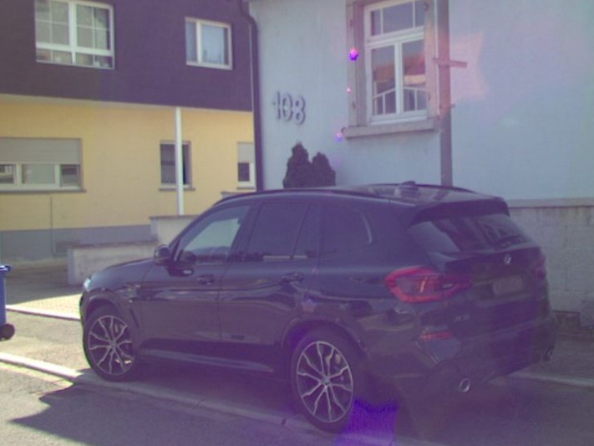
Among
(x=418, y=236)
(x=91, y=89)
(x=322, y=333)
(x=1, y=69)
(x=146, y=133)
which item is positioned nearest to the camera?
(x=418, y=236)

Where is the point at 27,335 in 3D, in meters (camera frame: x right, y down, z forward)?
(-3.56, 1.43, 11.10)

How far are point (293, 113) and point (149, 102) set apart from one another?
10.7m

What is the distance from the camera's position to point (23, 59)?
19602 millimetres

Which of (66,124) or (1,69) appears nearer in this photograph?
(1,69)

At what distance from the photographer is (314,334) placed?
5.75 meters

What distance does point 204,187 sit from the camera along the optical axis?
24137 mm

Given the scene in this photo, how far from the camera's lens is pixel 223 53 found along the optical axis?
24.1 m

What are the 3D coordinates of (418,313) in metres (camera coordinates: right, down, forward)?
(0.77, 0.55, 5.23)

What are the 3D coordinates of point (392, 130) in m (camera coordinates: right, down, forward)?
(1.24, -1.16, 10.75)

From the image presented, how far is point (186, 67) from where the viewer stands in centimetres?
2293

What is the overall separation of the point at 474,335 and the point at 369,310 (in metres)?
0.71

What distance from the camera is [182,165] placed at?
22.9 metres

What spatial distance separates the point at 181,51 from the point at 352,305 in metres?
18.2

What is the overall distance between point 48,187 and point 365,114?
17030 mm

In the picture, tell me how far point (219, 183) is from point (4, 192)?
6.07 metres

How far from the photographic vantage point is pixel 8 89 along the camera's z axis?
1935 centimetres

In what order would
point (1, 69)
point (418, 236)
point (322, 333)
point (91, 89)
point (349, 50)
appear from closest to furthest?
point (418, 236) → point (322, 333) → point (349, 50) → point (1, 69) → point (91, 89)

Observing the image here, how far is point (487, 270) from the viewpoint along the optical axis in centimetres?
551

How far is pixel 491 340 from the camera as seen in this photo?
539 cm

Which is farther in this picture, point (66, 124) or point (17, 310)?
point (66, 124)

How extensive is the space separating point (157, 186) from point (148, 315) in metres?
16.4

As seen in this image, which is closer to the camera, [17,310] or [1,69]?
[17,310]
